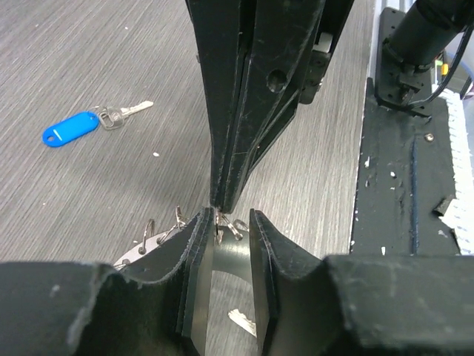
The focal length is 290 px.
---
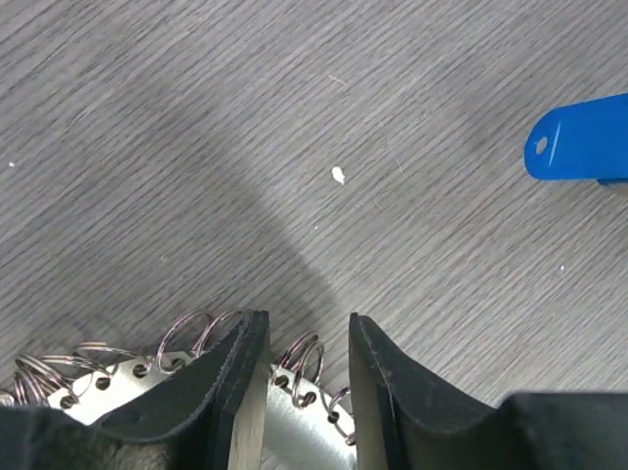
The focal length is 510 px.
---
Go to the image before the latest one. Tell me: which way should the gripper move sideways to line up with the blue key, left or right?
Left.
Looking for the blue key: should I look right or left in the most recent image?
Right.
